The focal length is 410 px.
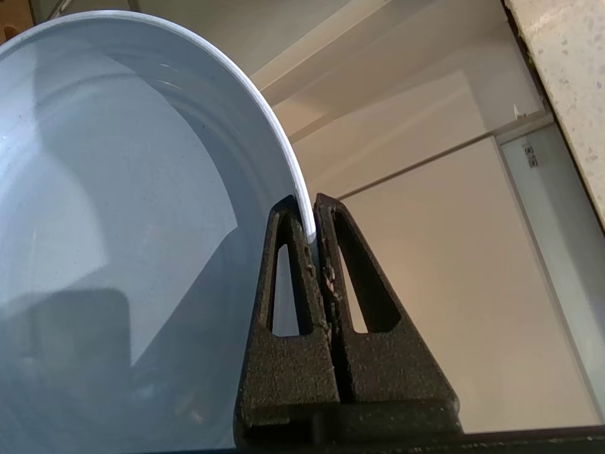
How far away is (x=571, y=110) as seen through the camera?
239 millimetres

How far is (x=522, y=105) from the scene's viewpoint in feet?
0.896

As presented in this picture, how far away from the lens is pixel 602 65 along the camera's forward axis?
0.232 meters

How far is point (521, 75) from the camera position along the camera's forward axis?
0.274 m

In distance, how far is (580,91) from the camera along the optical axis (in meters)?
0.237

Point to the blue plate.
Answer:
(67, 240)

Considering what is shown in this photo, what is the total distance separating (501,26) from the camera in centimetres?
28.0
